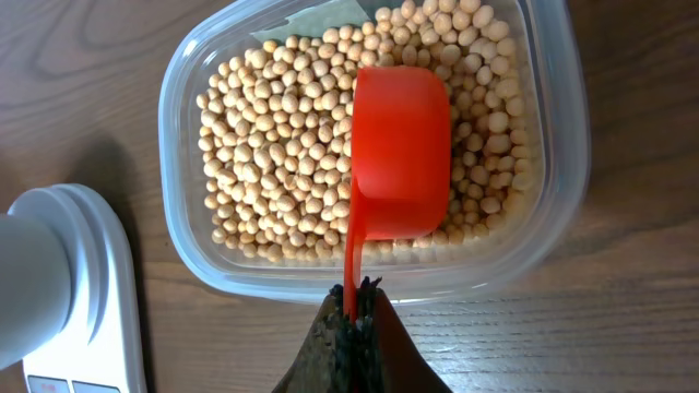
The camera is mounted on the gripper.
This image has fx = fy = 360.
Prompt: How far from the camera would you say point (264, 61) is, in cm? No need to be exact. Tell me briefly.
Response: Measured from the camera, point (264, 61) is 15 cm away.

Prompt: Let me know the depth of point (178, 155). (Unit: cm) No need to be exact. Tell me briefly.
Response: From the lens, point (178, 155) is about 16 cm away.

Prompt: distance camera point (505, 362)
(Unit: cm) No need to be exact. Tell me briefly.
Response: Point (505, 362) has a depth from the camera of 16 cm.

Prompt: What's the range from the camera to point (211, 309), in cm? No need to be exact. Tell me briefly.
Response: Measured from the camera, point (211, 309) is 25 cm away.

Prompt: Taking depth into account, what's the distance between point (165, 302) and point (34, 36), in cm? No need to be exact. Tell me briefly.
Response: Taking depth into account, point (165, 302) and point (34, 36) are 32 cm apart.

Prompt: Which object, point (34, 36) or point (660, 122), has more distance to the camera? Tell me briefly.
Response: When point (34, 36) and point (660, 122) are compared by camera distance, the farther is point (34, 36).

